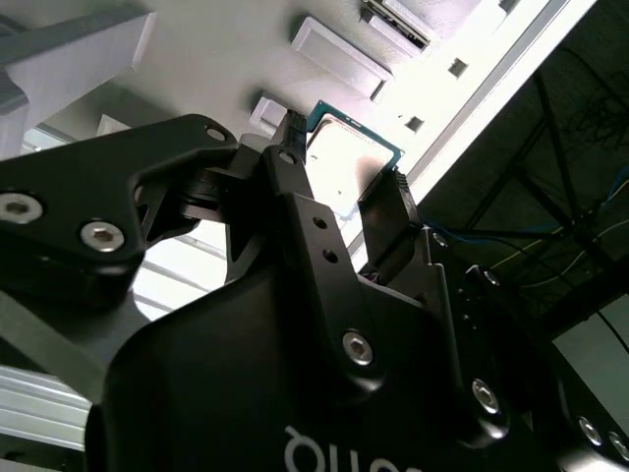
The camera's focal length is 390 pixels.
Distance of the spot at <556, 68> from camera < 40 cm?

Nope

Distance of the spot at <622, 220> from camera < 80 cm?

Nope

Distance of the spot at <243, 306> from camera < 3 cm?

Nope

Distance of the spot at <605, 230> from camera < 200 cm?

Yep

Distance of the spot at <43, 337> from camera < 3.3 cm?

Nope

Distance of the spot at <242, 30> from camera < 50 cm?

Yep

